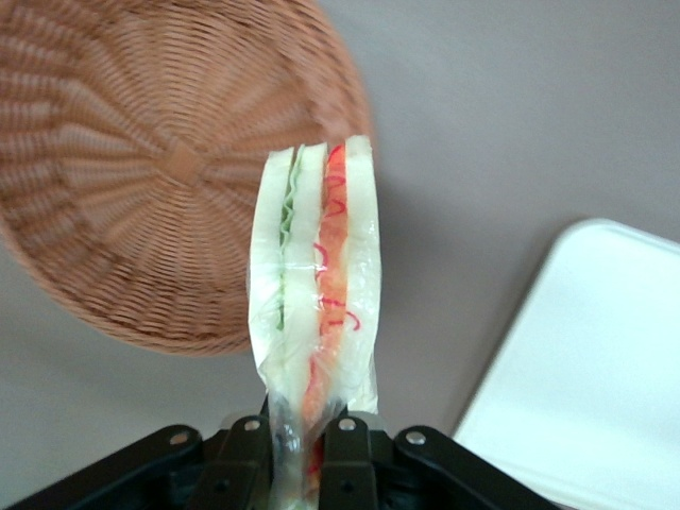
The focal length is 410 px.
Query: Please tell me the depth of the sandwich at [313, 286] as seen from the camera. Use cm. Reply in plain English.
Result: Around 14.4 centimetres.
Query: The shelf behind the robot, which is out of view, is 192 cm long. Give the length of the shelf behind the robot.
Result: 192 cm
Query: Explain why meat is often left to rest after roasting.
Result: Resting lets the juices redistribute so the meat stays moist when it is cut.
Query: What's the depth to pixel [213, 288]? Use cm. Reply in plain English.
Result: Looks like 35.5 centimetres.
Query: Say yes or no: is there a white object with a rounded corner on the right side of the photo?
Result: Yes, there is a white object with a rounded corner on the right.
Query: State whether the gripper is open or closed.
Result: Closed on the wrapped food
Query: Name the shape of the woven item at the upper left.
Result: Round
